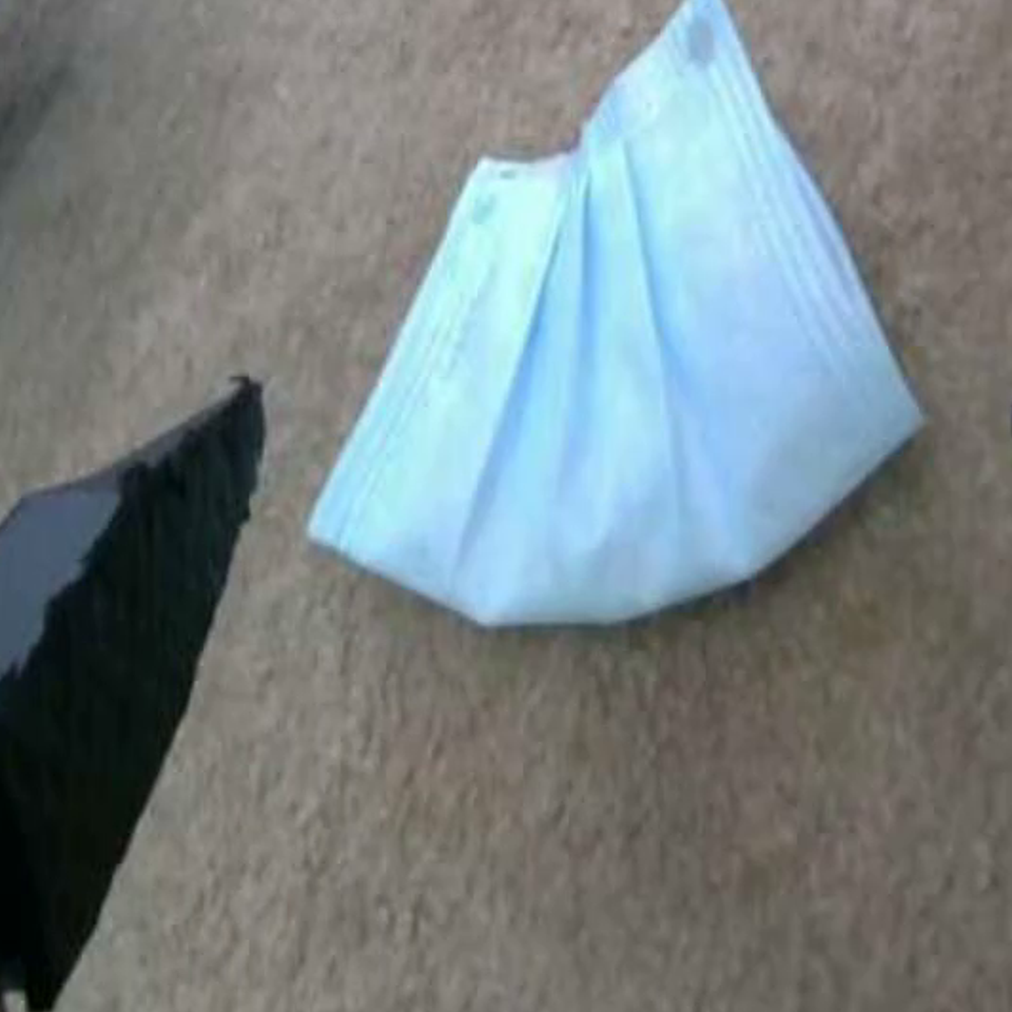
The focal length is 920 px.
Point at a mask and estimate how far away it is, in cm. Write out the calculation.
Pixel: (626, 406)
Edge pixels: (376, 573), (822, 199)
Span in the image = √((822 - 376)² + (573 - 199)²) = 582 px
True span ≈ 11.0 cm
Depth = focal length × true span / span in the image = 920 × 11.0 / 582 = 17.4 cm
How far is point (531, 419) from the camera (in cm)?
19.0
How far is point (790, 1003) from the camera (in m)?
0.15
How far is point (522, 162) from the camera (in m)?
0.22
